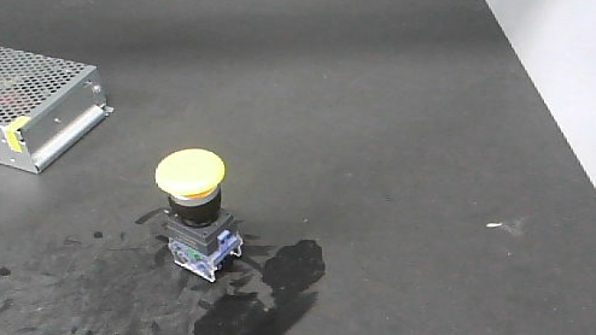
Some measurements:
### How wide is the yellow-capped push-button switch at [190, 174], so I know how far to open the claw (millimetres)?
roughly 38 millimetres

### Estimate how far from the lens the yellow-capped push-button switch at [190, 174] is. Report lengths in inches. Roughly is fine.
Somewhere near 13 inches.

